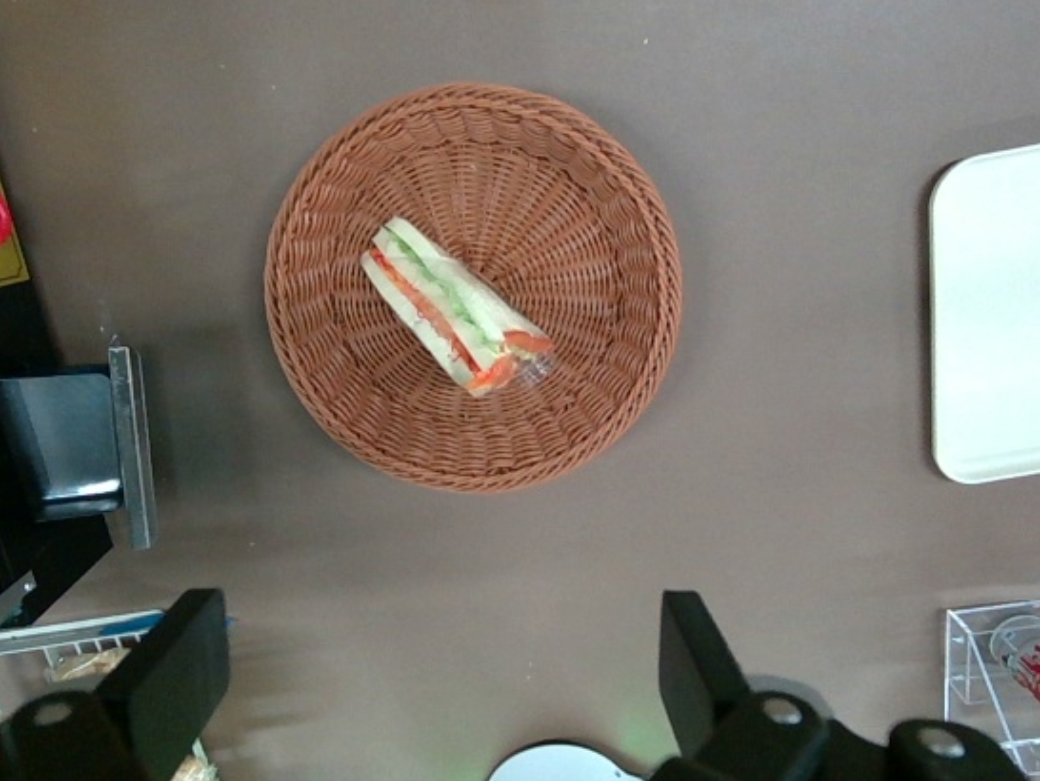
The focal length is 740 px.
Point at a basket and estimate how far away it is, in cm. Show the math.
Location: (595, 223)
Endpoints: (263, 288), (680, 288)
Apparent span = 680 - 263 = 417 px
Real span ≈ 29.2 cm
Distance from the camera = focal length * real span / apparent span = 740 * 29.2 / 417 = 51.8 cm
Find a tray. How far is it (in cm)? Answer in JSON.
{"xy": [1023, 320], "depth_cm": 56.9}
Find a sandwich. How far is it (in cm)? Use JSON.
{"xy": [454, 309], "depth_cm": 47.7}
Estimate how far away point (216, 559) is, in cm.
65.2
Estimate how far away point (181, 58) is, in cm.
52.5
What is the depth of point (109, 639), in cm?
66.0
